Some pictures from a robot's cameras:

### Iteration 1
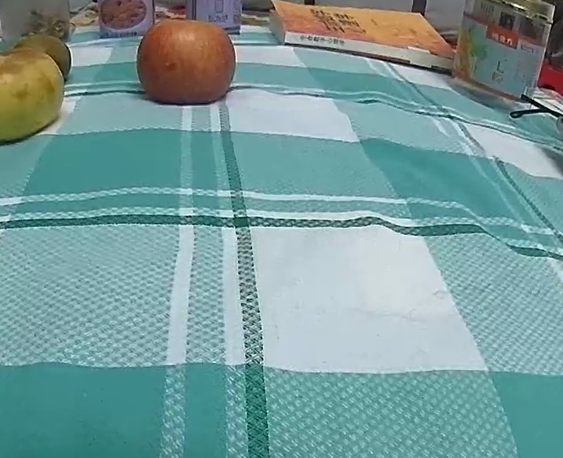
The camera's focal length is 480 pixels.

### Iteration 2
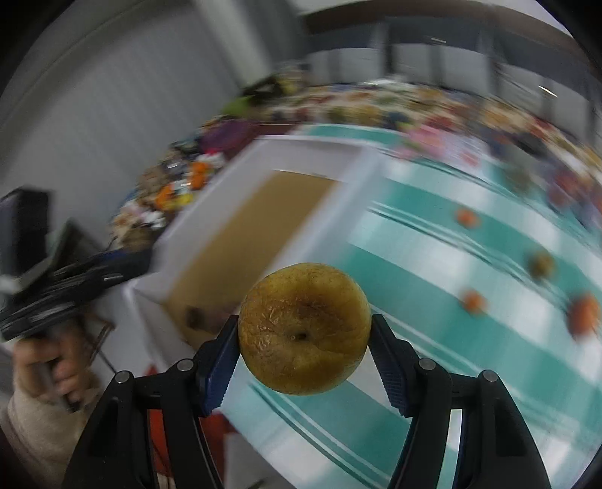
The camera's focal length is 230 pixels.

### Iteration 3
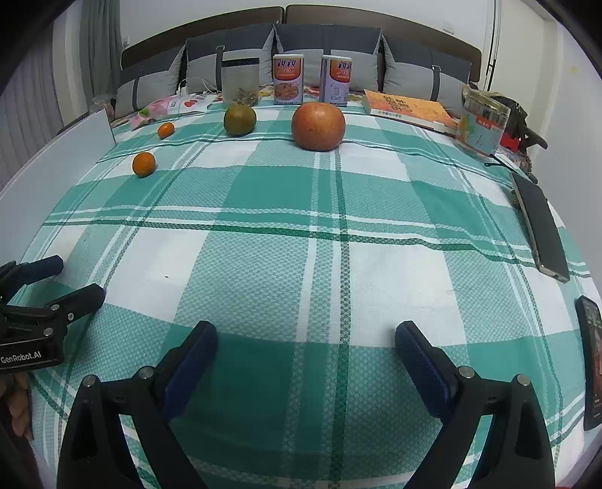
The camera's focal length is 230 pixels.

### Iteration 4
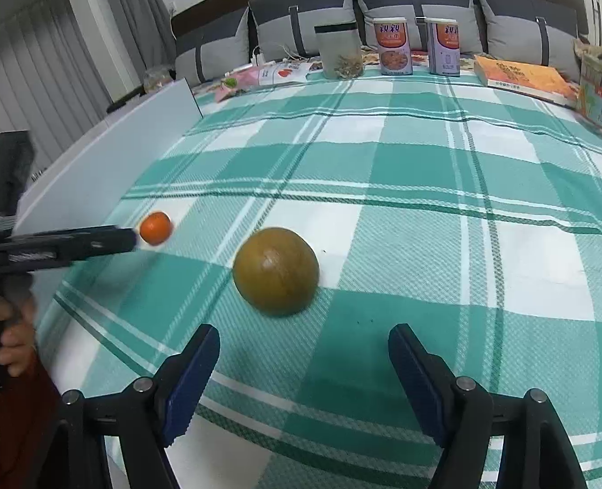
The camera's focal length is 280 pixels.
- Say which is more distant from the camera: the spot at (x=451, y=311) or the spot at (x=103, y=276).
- Checking the spot at (x=451, y=311) against the spot at (x=103, y=276), the farther from the camera turns out to be the spot at (x=103, y=276).
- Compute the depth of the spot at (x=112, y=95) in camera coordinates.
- From the lens, the spot at (x=112, y=95) is about 149 cm away.
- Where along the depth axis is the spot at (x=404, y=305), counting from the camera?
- The spot at (x=404, y=305) lies at roughly 14 cm from the camera.
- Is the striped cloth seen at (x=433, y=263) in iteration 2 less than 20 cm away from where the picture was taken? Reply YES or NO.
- NO
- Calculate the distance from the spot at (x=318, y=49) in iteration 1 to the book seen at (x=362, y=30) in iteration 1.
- The book seen at (x=362, y=30) in iteration 1 lies at a distance from the spot at (x=318, y=49) in iteration 1 of about 7 cm.
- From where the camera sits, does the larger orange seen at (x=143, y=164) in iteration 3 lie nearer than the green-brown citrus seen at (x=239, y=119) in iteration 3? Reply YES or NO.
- YES
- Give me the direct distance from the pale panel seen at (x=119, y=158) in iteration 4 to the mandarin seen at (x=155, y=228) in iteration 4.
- Taking depth into account, the pale panel seen at (x=119, y=158) in iteration 4 and the mandarin seen at (x=155, y=228) in iteration 4 are 21 cm apart.
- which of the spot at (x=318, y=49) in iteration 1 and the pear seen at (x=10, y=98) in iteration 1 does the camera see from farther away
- Comparing how far the spot at (x=318, y=49) in iteration 1 and the pear seen at (x=10, y=98) in iteration 1 are from the camera, the farther is the spot at (x=318, y=49) in iteration 1.
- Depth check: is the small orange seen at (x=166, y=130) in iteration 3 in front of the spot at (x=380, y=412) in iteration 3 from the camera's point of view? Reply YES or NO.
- NO
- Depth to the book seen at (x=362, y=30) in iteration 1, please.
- Along the camera's viewing axis, the book seen at (x=362, y=30) in iteration 1 is 53 cm out.
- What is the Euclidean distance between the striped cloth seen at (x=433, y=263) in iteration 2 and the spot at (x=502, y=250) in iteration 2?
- From the striped cloth seen at (x=433, y=263) in iteration 2 to the spot at (x=502, y=250) in iteration 2 it is 13 cm.
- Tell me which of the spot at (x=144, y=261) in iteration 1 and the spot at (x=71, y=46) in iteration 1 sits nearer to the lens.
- Of the spot at (x=71, y=46) in iteration 1 and the spot at (x=144, y=261) in iteration 1, the one nearer the lens is the spot at (x=144, y=261) in iteration 1.
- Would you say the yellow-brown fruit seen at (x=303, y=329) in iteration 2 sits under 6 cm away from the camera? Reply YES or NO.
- NO
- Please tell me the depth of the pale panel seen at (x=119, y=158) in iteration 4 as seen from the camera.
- From the lens, the pale panel seen at (x=119, y=158) in iteration 4 is about 34 cm away.
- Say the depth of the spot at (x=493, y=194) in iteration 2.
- The camera sees the spot at (x=493, y=194) in iteration 2 at a depth of 33 cm.
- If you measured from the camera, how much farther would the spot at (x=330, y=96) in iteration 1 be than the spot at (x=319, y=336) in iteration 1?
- Taking the spot at (x=319, y=336) in iteration 1 as the reference, the spot at (x=330, y=96) in iteration 1 is farther away by 21 cm.
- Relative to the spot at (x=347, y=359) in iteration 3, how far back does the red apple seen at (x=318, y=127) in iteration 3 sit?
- The extra depth of the red apple seen at (x=318, y=127) in iteration 3 over the spot at (x=347, y=359) in iteration 3 is 12 cm.
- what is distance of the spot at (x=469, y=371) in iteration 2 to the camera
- The depth of the spot at (x=469, y=371) in iteration 2 is 21 cm.
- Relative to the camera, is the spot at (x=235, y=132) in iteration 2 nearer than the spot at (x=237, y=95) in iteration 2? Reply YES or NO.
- YES
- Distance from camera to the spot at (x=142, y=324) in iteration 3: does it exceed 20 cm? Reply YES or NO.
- NO
